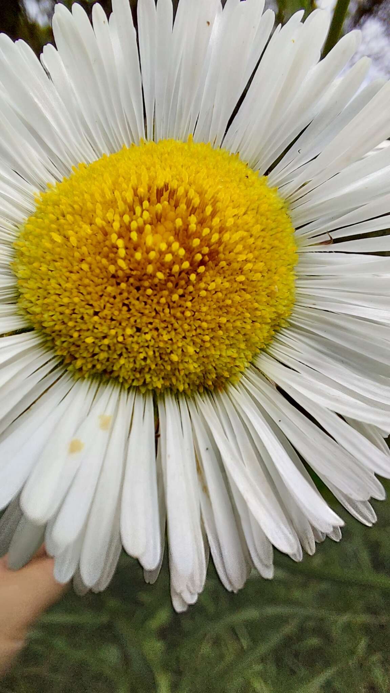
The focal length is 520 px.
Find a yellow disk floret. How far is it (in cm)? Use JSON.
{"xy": [159, 267], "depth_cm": 2.7}
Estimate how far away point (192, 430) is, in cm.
3.0
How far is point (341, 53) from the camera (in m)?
0.027
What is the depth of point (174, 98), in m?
0.034
